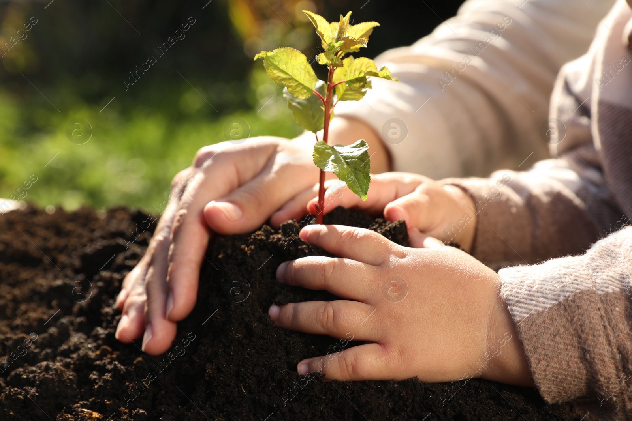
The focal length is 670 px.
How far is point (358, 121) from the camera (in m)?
0.448
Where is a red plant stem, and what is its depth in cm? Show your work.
Position in the image: (325, 139)
Edge pixels: (318, 223), (331, 66)
Apparent size = sqrt((331 - 318)**2 + (223 - 66)**2) = 158 px
Actual size ~ 7.4 cm
Distance from the camera = focal length * actual size / apparent size = 670 * 7.4 / 158 = 31.4 cm
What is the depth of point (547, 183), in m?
0.417
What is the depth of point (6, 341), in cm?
36.9
